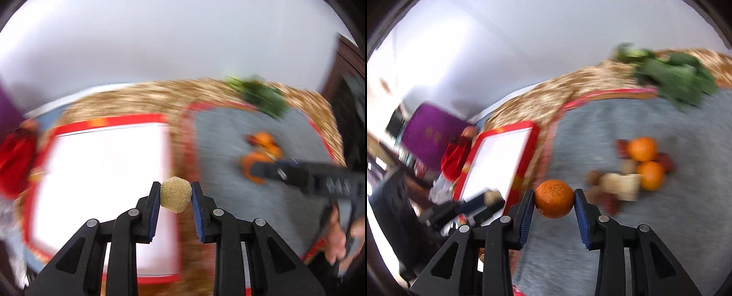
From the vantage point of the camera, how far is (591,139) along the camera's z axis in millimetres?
204

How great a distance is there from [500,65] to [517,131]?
23.6 cm

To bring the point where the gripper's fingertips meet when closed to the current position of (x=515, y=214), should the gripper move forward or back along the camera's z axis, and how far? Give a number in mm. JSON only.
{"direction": "back", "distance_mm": 44}

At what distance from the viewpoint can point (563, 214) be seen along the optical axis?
10.6 centimetres

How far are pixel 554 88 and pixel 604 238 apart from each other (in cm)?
32.8

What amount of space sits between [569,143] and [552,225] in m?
0.129

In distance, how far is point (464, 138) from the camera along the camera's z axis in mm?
434

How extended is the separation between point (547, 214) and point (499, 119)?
396 millimetres

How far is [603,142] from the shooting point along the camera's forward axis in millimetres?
192

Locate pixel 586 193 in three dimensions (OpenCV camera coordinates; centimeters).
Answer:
(4.1, 4.7, 16.6)

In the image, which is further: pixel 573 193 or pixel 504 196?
pixel 504 196

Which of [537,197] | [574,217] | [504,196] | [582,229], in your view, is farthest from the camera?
[504,196]

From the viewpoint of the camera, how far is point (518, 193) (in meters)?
0.234

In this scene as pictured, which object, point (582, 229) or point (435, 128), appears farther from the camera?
point (435, 128)

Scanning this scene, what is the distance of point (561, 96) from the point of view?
0.289 metres

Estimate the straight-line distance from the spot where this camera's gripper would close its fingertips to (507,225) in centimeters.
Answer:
6.5

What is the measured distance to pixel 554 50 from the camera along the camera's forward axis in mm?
276

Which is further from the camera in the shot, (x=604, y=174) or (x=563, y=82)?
(x=563, y=82)

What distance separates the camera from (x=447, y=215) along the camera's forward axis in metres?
0.131

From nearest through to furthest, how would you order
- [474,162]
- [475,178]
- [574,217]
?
[574,217]
[475,178]
[474,162]

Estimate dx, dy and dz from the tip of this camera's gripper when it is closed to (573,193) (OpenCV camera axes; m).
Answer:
(0.015, -0.005, -0.017)

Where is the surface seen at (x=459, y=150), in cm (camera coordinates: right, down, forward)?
(-32.1, -1.7, 40.0)

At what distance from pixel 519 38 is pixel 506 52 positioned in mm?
68

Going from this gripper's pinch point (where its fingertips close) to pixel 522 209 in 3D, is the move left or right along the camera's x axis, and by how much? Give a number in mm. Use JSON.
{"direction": "left", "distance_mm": 22}

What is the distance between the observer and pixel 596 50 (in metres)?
0.247

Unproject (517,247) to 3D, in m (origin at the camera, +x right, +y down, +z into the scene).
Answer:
(-0.019, 0.050, 0.062)

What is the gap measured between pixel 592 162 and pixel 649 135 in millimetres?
91
